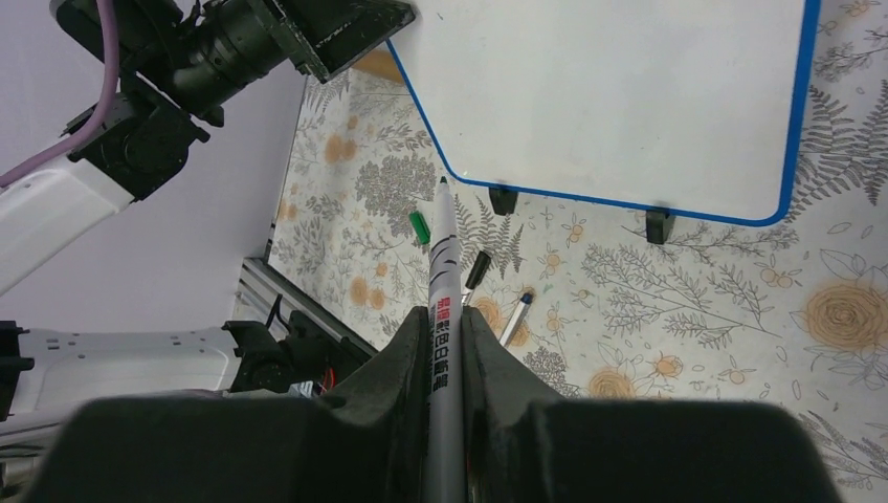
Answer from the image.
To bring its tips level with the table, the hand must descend 27.6 centimetres.
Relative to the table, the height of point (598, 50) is 12.0 centimetres.
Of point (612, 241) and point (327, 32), point (327, 32) is higher.
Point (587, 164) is 5.0 centimetres above the table.
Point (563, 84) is 10.2 centimetres above the table.
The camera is 38.8 centimetres above the table.
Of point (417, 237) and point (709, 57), point (709, 57) is higher.
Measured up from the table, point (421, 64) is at 12.1 centimetres.
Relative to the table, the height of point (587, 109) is 8.7 centimetres.
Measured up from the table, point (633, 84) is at 10.1 centimetres.
